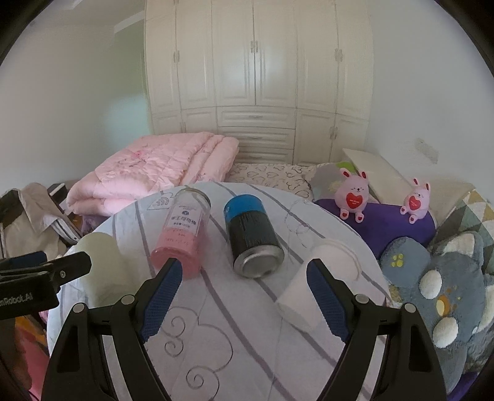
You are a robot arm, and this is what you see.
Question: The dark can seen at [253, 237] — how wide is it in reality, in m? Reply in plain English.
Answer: Measured across, the dark can seen at [253, 237] comes to 0.059 metres.

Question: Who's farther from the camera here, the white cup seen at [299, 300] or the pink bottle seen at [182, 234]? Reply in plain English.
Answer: Between the white cup seen at [299, 300] and the pink bottle seen at [182, 234], the object deeper in the scene is the pink bottle.

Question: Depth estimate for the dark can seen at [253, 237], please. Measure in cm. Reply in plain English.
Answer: Seen from the camera, the dark can seen at [253, 237] lies at a depth of 22.1 centimetres.

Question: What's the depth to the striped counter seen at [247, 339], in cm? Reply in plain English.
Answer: The estimated depth of the striped counter seen at [247, 339] from the camera is 17.3 centimetres.

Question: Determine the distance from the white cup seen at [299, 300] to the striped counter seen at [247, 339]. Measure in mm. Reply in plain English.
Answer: As the crow flies, the white cup seen at [299, 300] to the striped counter seen at [247, 339] is 74 millimetres.

